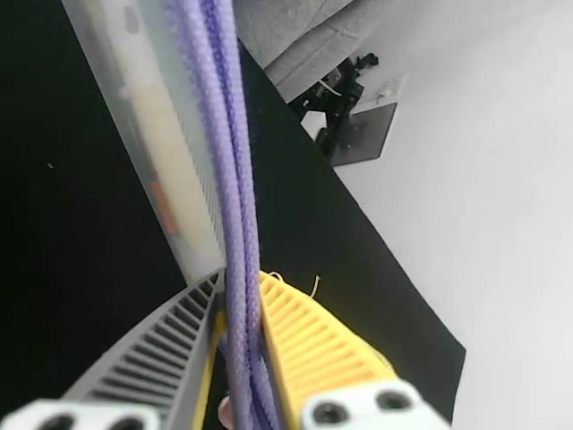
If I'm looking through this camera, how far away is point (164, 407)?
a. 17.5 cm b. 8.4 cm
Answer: b.
